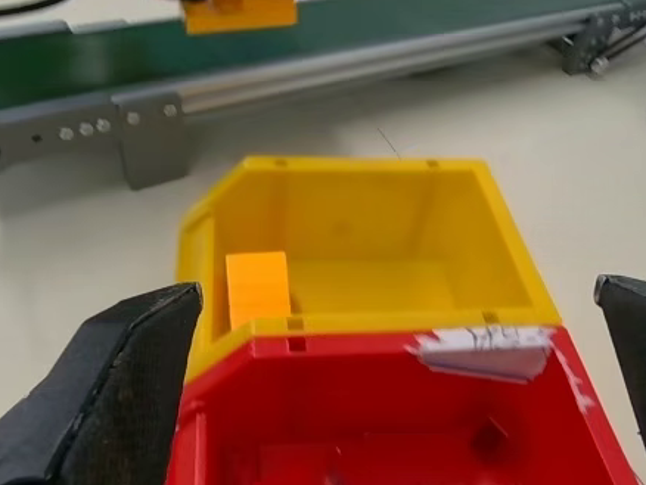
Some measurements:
estimated depth of point (64, 217) = 38.5 cm
camera depth of point (188, 6) = 35.5 cm
viewer distance to point (40, 146) = 35.5 cm
true distance point (195, 21) to point (188, 6) = 1.0 cm
